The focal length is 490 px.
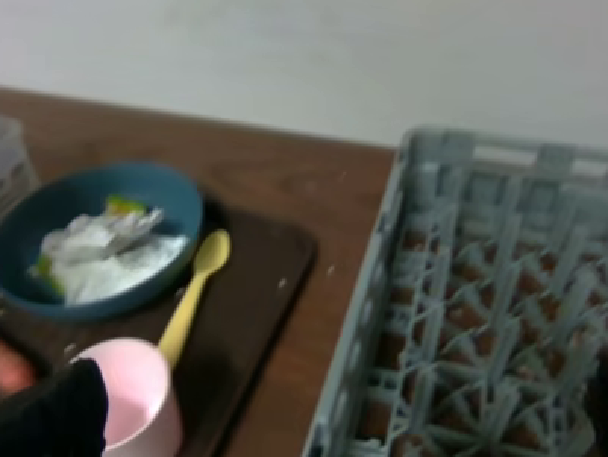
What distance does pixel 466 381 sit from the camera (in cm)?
38.7

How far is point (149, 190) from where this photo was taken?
55.7cm

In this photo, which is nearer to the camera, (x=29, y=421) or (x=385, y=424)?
(x=29, y=421)

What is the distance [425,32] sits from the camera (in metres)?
0.53

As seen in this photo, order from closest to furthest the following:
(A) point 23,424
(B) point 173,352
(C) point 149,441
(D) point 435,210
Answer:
(A) point 23,424 < (C) point 149,441 < (B) point 173,352 < (D) point 435,210

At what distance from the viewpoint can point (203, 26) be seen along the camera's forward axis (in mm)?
618

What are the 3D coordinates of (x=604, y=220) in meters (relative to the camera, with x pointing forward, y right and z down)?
(0.475, 0.303, -0.008)

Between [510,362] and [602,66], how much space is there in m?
0.32

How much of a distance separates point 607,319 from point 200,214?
1.262 feet

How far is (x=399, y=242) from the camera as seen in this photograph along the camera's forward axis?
49.7cm

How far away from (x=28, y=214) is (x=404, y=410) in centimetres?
42.0

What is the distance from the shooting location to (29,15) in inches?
27.69

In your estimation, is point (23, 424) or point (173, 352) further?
point (173, 352)

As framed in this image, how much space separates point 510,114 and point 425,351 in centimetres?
31.3

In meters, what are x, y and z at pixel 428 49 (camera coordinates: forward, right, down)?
(0.536, 0.139, -0.200)

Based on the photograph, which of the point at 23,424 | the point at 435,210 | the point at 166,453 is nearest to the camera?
the point at 23,424

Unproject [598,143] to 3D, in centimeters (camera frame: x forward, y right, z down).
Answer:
(53.5, 33.6, -9.7)

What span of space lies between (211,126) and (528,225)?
0.44 m

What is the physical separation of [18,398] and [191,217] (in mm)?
434

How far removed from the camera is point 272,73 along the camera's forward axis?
62.8cm

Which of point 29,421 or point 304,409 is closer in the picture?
point 29,421

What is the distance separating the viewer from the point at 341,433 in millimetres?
325

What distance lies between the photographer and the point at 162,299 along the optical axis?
48.0 cm
